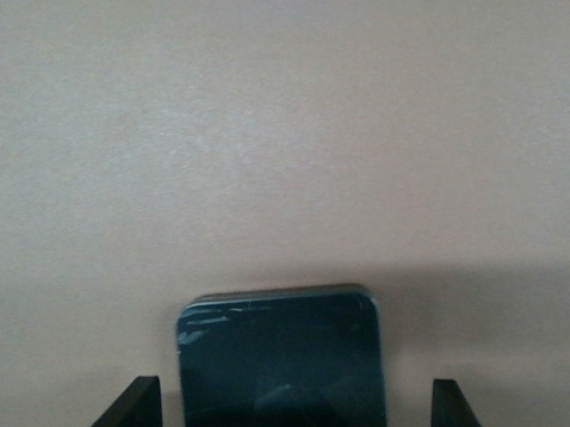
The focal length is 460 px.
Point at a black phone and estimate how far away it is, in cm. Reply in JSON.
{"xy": [284, 351], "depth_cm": 16.5}
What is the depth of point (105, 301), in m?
0.18
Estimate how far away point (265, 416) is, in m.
0.17
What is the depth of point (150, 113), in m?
0.18
